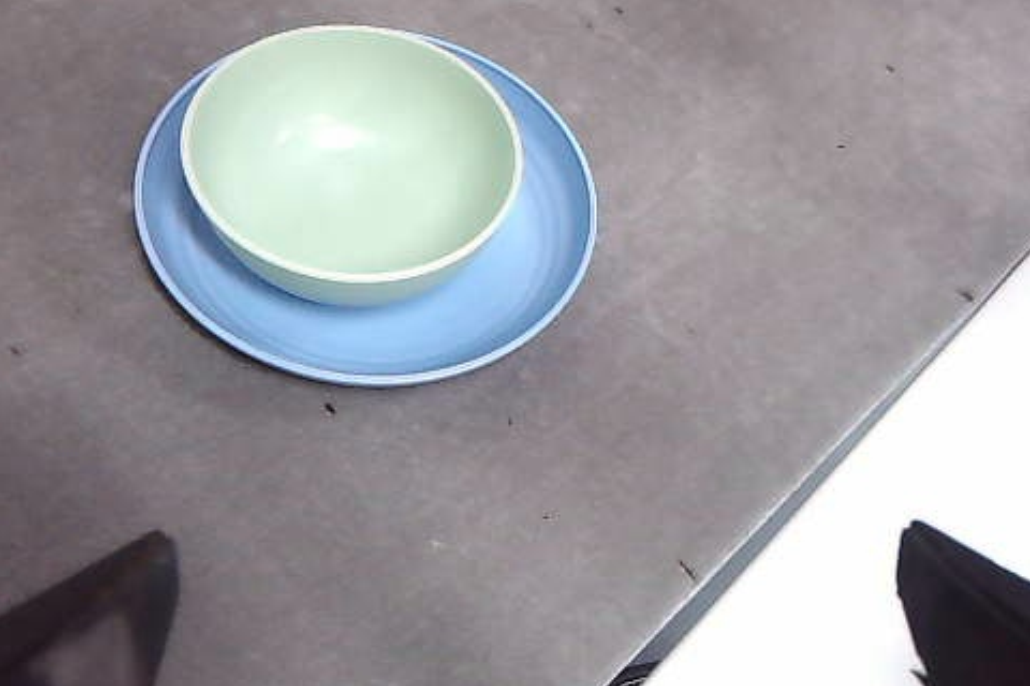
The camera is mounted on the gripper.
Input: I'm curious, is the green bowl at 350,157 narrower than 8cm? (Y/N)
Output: N
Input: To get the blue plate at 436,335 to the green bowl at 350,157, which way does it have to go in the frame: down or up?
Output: Up
